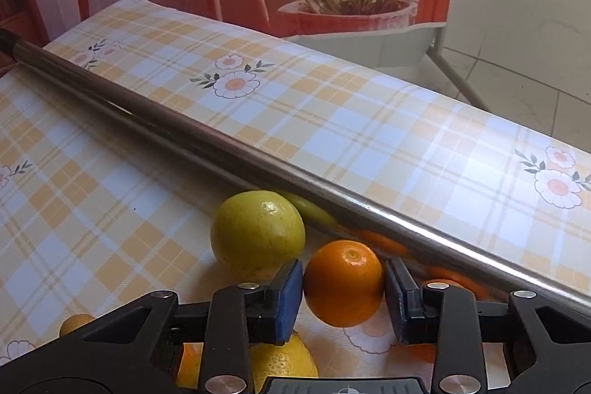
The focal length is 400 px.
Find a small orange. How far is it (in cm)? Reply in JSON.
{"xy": [344, 283], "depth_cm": 13.3}
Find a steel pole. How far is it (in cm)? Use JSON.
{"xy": [266, 165], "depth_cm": 22.8}
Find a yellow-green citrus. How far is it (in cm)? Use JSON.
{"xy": [258, 235], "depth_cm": 18.4}
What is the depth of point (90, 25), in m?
0.425
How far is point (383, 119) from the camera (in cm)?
30.2
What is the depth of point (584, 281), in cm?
20.7
